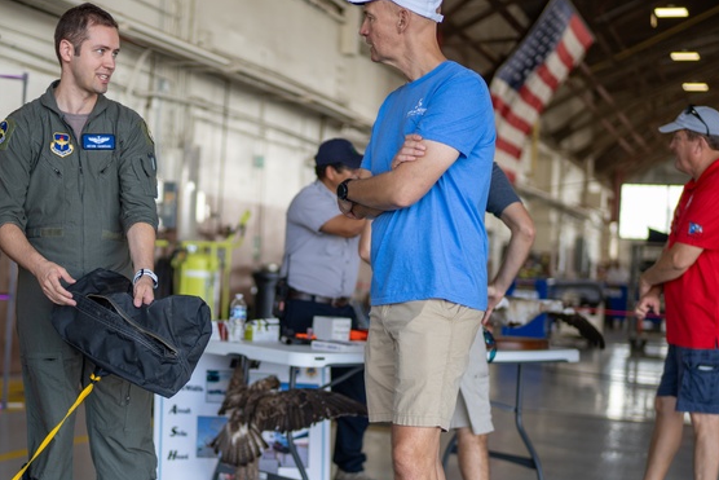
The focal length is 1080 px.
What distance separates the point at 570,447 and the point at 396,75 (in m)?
13.0

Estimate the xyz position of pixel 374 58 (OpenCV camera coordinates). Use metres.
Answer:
(0.04, -0.52, 3.15)

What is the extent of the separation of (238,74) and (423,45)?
34.4 feet

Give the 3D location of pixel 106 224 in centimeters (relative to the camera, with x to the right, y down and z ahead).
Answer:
(-76, -5, 320)

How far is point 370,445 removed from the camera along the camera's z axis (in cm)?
678

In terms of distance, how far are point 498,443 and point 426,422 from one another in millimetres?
4525

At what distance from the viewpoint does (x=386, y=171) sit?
9.50 feet

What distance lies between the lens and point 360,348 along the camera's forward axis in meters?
4.50

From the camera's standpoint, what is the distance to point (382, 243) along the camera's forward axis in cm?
286

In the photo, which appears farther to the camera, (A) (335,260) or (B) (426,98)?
(A) (335,260)

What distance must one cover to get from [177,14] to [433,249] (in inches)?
394

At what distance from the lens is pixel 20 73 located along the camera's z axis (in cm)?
1002

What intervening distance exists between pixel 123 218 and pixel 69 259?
0.21m

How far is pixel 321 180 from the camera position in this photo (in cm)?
508

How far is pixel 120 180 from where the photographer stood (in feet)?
10.5

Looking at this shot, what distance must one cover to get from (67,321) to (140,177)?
0.51 metres

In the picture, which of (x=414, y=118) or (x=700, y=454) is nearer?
(x=414, y=118)

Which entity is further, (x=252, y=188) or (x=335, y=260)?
(x=252, y=188)

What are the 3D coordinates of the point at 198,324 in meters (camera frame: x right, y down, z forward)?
(-0.46, 0.24, 3.07)

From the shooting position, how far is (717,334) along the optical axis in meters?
4.54

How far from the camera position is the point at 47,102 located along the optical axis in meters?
3.18

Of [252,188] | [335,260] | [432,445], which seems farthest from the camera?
[252,188]

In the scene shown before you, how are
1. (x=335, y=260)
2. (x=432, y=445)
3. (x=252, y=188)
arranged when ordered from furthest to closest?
1. (x=252, y=188)
2. (x=335, y=260)
3. (x=432, y=445)
